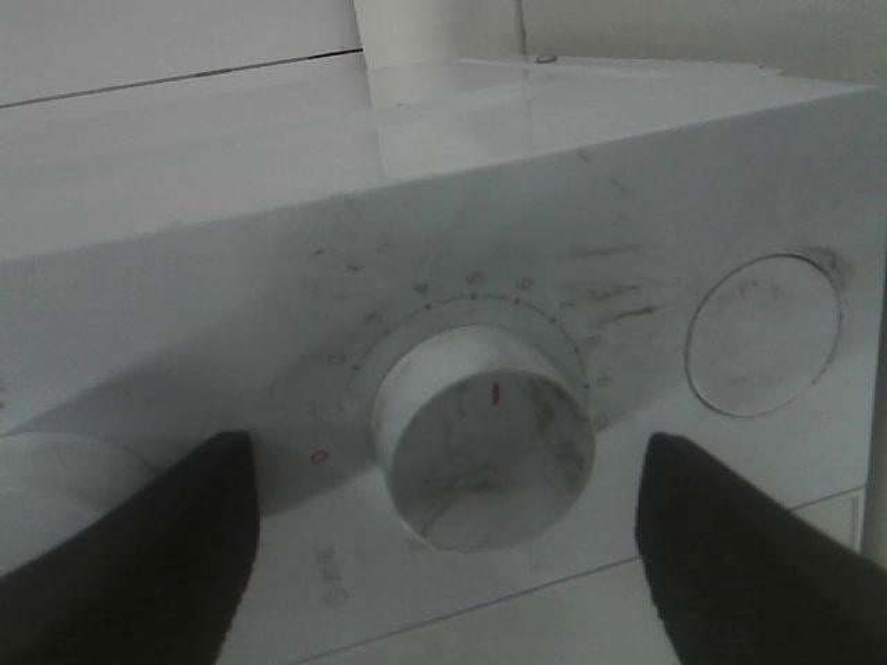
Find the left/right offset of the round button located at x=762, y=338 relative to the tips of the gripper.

Around 6.5 centimetres right.

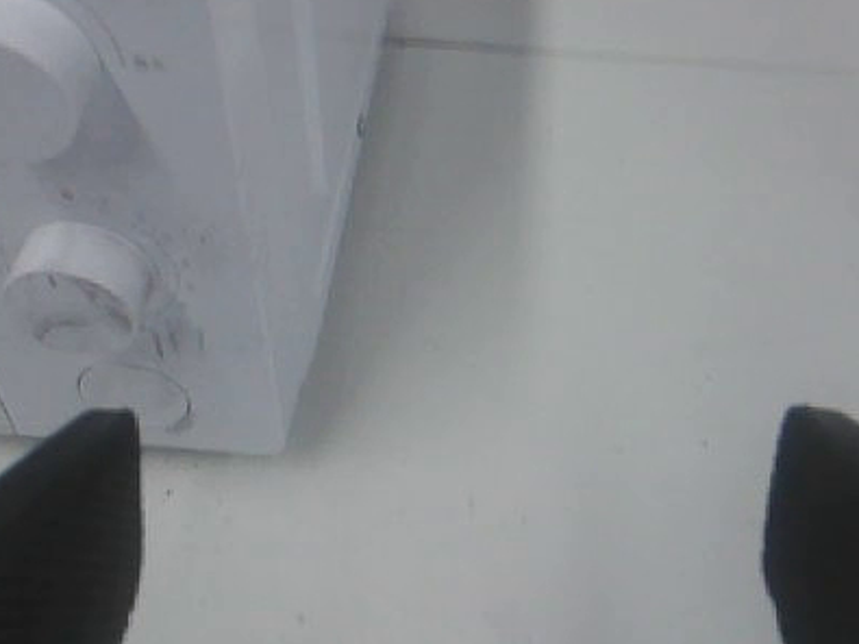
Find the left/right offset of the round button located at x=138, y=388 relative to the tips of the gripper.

Around 9.8 centimetres left.

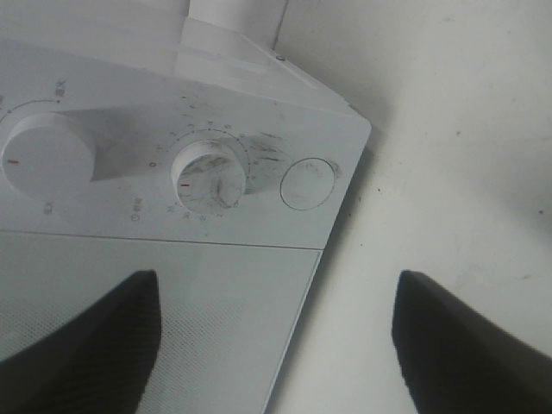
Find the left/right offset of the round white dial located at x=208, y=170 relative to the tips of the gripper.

Around 3.2 centimetres left.

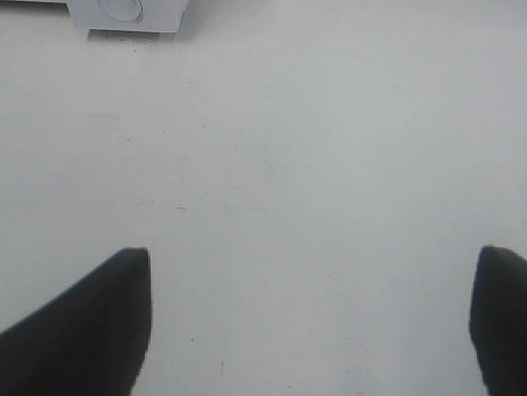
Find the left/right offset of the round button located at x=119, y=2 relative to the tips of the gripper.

Around 15.9 centimetres left.

